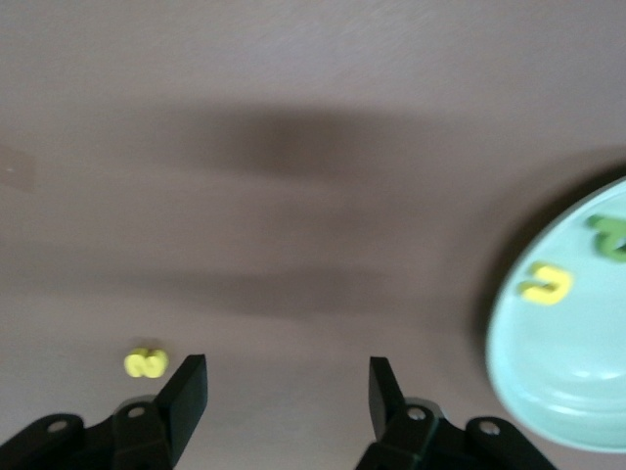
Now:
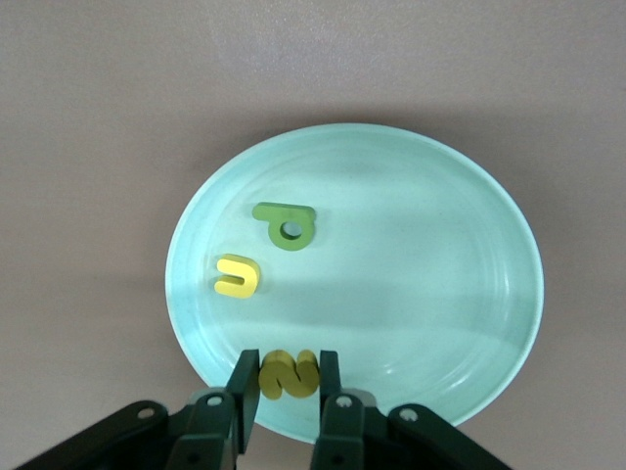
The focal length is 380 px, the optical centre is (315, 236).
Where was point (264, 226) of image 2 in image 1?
[589, 237]
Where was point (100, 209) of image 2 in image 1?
[420, 207]
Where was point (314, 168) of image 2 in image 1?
out of view
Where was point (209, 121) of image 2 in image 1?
[574, 130]
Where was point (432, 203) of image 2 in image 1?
out of view
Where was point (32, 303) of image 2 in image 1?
[295, 301]
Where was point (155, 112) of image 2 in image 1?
[523, 115]
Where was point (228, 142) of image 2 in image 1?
[584, 152]
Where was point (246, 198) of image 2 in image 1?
[591, 208]
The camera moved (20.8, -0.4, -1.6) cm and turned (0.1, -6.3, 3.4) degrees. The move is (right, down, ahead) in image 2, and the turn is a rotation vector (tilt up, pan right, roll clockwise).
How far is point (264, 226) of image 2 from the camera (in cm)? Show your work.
In image 1: (589, 237)
Lens distortion: small
With the camera's turn undone = (589, 237) rotated by (-0.1, 6.3, -3.4) degrees = (658, 219)
Disparity in x = 658 - 264 = 394 px
Pixels from centre = 658 - 315 = 343 px
Depth = (focal length * move right - pixels from centre * move ahead) / disparity = (380 * 20.8 - 343 * (-1.6)) / 394 = (7904 - (-548.8)) / 394 = 8452.8 / 394 = 21.5 cm
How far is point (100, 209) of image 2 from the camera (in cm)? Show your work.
In image 1: (420, 207)
Lens distortion: small
With the camera's turn undone = (420, 207) rotated by (-0.1, 6.3, -3.4) degrees = (465, 199)
Disparity in x = 465 - 100 = 365 px
Pixels from centre = 465 - 315 = 150 px
Depth = (focal length * move right - pixels from centre * move ahead) / disparity = (380 * 20.8 - 150 * (-1.6)) / 365 = (7904 - (-240)) / 365 = 8144 / 365 = 22.3 cm
